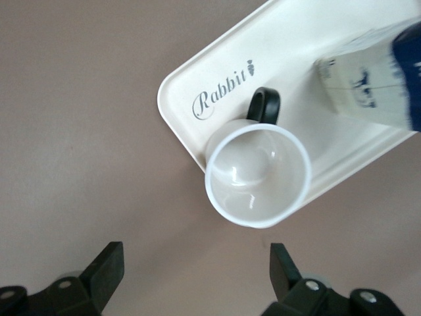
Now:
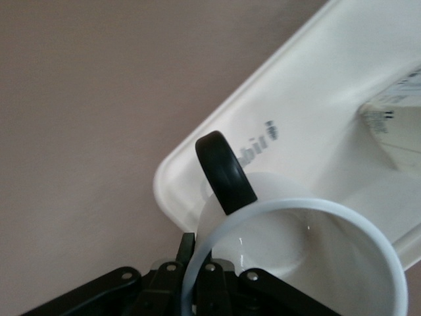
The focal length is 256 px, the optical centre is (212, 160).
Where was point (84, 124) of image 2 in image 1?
[105, 38]
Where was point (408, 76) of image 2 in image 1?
[351, 40]
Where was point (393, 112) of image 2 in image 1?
[335, 59]
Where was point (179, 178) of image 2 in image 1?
[175, 94]
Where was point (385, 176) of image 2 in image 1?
[327, 116]
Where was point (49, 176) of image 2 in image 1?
[68, 78]
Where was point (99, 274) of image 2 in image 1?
[98, 168]
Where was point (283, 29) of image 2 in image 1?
out of view
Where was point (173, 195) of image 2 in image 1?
[169, 108]
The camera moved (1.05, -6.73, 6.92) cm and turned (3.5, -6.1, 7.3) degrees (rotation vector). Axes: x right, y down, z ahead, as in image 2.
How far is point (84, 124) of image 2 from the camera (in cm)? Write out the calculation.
In image 1: (105, 38)
Lens distortion: small
With the camera's turn undone = (105, 38) rotated by (-3.5, 6.1, -7.3) degrees = (125, 73)
Disparity in y = 73 − 124 = -51 px
Pixels from centre = 73 − 160 = -87 px
Depth = (focal length × move down − pixels from centre × move ahead) / disparity = (256 × (-6.73) − (-87) × 6.92) / (-51) = (-1722.88 − (-602.04)) / (-51) = -1120.84 / (-51) = 22.0 cm
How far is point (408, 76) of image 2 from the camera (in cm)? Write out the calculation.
In image 1: (351, 40)
Lens distortion: small
With the camera's turn undone = (351, 40) rotated by (-3.5, 6.1, -7.3) degrees = (367, 33)
Disparity in y = 33 − 76 = -43 px
Pixels from centre = 33 − 160 = -127 px
Depth = (focal length × move down − pixels from centre × move ahead) / disparity = (256 × (-6.73) − (-127) × 6.92) / (-43) = (-1722.88 − (-878.84)) / (-43) = -844.04 / (-43) = 19.6 cm
